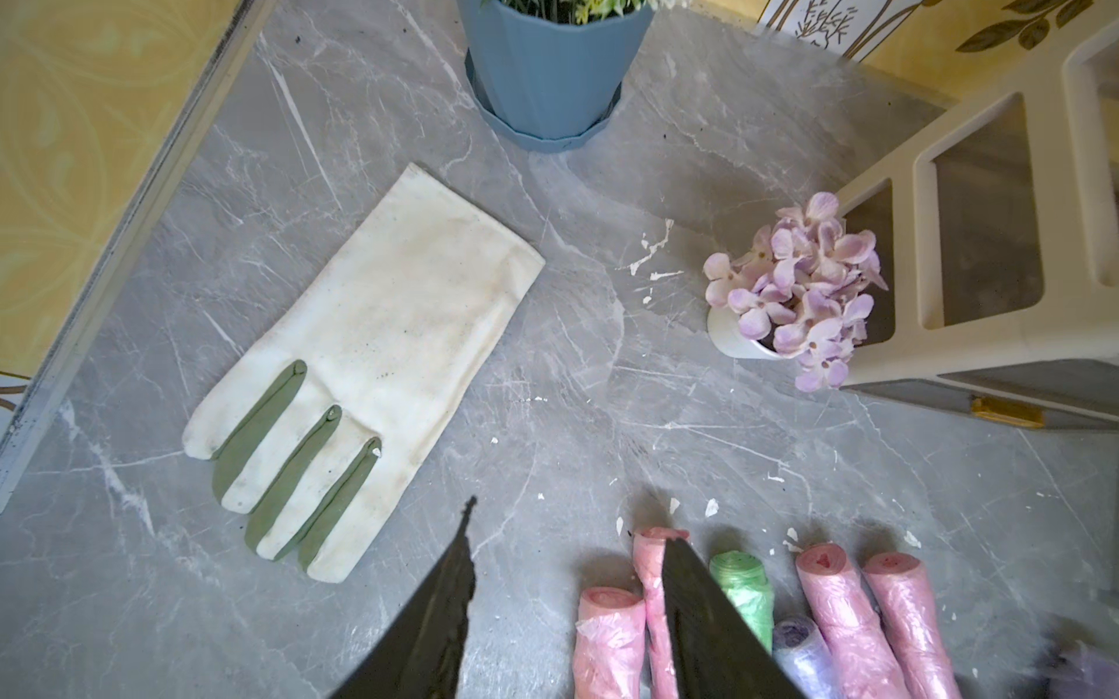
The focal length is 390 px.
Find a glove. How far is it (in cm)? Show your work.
Location: (320, 423)
Edge pixels: (279, 320), (441, 431)
Size in pixels = sqrt((441 - 279)^2 + (431 - 320)^2) = 196 px
Physical size ≈ 13.3 cm
Depth = focal length * physical size / size in pixels = 390 * 13.3 / 196 = 26.5 cm
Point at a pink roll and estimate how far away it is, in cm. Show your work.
Location: (868, 668)
Edge pixels: (824, 636), (877, 615)
Size in pixels = sqrt((877 - 824)^2 + (636 - 615)^2) = 57 px
Physical size ≈ 3.6 cm
Depth = focal length * physical size / size in pixels = 390 * 3.6 / 57 = 24.6 cm
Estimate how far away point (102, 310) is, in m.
0.268
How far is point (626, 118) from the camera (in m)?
0.350
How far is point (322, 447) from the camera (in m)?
0.256
